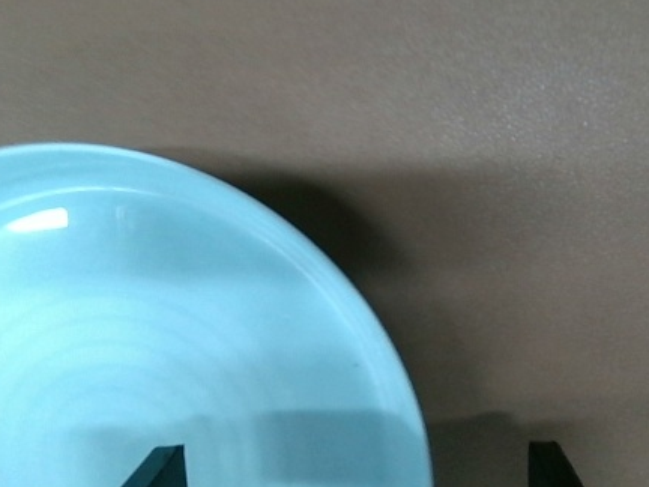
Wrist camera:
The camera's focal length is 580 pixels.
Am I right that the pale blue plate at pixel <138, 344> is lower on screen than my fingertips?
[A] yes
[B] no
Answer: [B]
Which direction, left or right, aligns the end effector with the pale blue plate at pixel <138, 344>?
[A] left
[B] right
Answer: [A]
